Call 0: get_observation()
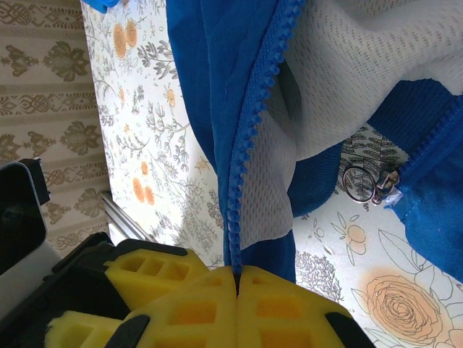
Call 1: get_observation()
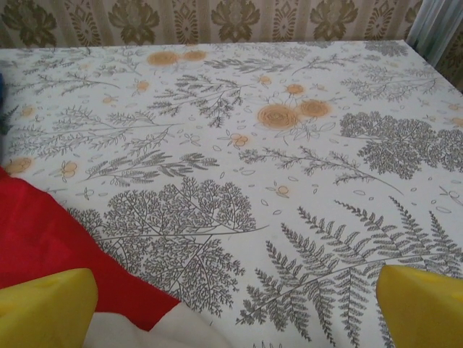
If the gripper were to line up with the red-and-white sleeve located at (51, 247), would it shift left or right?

left

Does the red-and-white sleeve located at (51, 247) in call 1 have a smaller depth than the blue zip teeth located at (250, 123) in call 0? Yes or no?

no

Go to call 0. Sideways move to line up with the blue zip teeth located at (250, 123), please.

3 mm to the right

